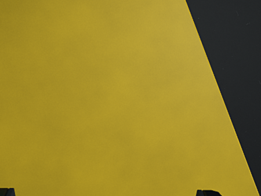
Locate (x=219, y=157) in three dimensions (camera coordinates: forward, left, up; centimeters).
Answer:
(27.0, -8.3, -5.6)

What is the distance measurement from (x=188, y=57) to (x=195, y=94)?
0.034 m

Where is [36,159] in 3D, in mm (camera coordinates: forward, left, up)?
(222, 75, -49)

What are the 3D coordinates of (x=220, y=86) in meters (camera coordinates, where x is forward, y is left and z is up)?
(1.201, -0.374, 0.050)

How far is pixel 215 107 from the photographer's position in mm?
256

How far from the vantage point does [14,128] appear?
21.1 cm

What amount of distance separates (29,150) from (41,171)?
2.0 centimetres

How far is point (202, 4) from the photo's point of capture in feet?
3.575

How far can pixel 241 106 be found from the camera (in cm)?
125.5

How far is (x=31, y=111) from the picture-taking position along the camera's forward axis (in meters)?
0.211

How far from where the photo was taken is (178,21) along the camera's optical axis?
22.6cm

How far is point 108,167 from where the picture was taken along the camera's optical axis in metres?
0.241

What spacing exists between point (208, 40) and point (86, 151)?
3.302ft

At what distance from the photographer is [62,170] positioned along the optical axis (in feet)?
0.755

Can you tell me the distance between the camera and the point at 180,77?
9.41 inches
